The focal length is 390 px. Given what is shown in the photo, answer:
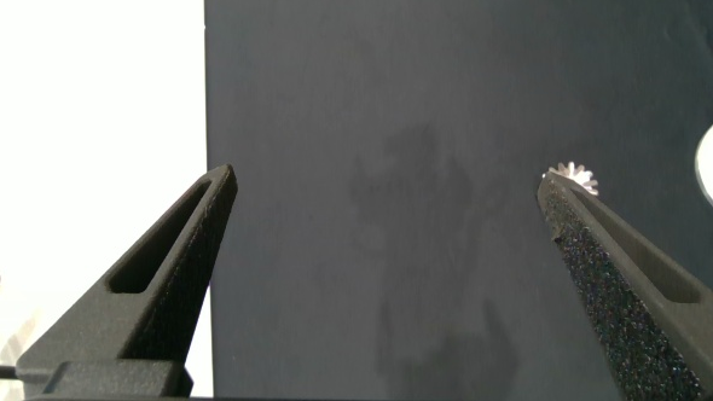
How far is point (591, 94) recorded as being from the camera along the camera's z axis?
42.6 cm

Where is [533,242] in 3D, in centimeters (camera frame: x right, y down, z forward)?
(17.9, 4.2, 39.8)

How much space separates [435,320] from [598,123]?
0.27m

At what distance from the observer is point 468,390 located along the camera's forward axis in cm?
37.5

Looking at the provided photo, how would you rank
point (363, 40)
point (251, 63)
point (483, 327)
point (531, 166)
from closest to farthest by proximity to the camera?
point (483, 327), point (531, 166), point (363, 40), point (251, 63)

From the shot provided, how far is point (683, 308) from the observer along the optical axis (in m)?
0.08

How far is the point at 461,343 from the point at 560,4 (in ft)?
1.35

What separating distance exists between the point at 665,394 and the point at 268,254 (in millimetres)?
422

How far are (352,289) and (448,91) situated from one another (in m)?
0.26

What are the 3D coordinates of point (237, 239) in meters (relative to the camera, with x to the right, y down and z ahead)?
(-0.145, 0.048, 0.478)

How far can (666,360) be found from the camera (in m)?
0.07

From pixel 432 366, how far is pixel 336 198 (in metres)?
0.21

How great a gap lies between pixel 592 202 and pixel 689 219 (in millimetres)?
365

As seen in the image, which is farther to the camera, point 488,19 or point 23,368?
point 488,19

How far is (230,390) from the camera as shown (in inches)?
16.88

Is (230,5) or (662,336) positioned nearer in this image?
(662,336)

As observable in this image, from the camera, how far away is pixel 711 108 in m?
0.39

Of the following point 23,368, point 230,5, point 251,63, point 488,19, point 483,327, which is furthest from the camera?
point 230,5

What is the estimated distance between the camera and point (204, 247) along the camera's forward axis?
0.10 m

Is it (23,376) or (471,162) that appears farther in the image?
(471,162)

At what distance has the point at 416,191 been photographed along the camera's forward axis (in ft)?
1.45

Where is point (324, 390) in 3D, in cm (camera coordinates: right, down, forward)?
(-3.3, 19.6, 40.6)

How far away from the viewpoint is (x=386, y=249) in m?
0.43
